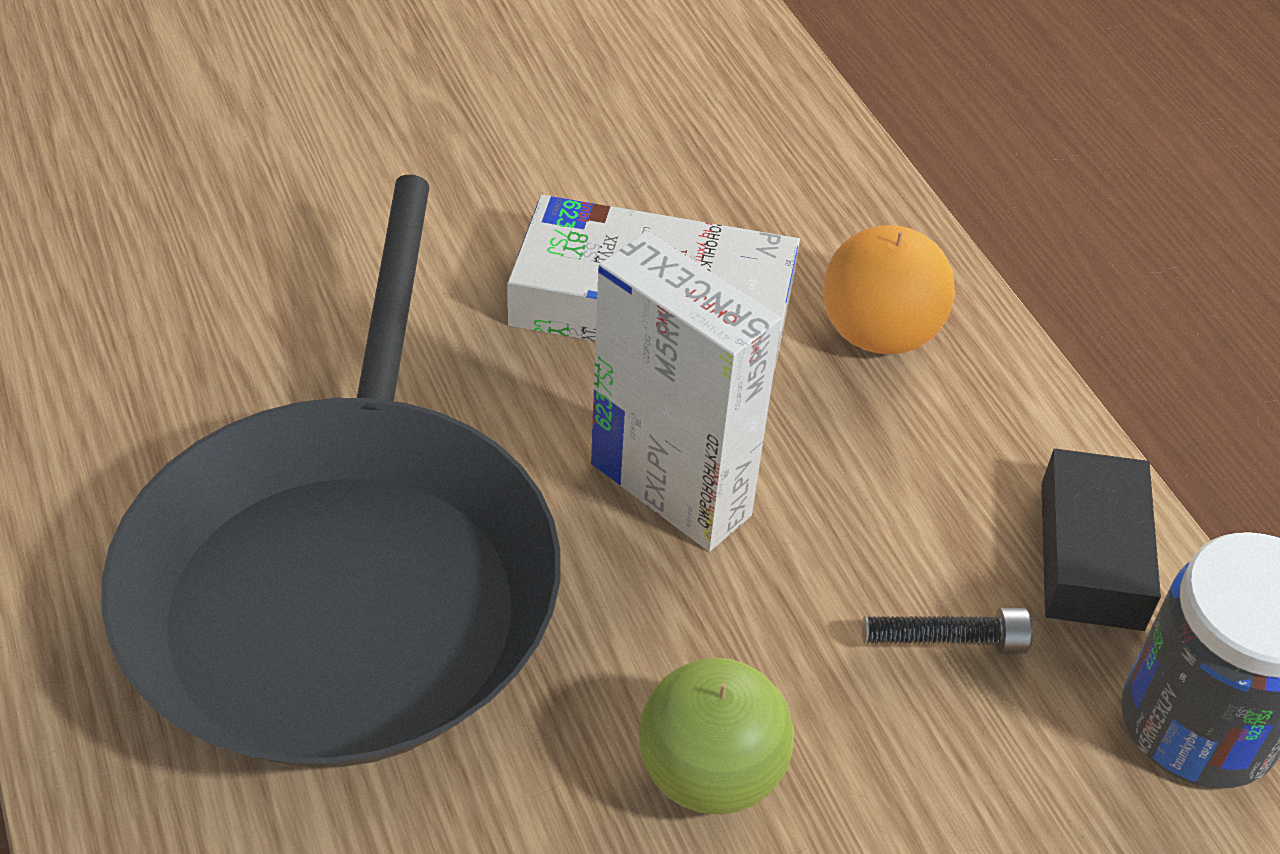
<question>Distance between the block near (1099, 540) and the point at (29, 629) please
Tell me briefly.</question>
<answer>58.9 cm or so.</answer>
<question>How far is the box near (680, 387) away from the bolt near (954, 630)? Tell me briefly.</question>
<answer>20.0 cm</answer>
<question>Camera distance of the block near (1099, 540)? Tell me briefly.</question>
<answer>The block near (1099, 540) sits about 94.7 cm away.</answer>
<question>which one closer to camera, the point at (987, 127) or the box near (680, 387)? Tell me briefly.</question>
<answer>Closer: the box near (680, 387)</answer>
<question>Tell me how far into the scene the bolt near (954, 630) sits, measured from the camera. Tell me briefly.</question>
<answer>92.1 cm.</answer>
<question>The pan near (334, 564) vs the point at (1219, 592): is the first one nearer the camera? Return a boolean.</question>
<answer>false</answer>
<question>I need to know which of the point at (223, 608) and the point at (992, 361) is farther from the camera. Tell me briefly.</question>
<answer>The point at (992, 361) is deeper.</answer>
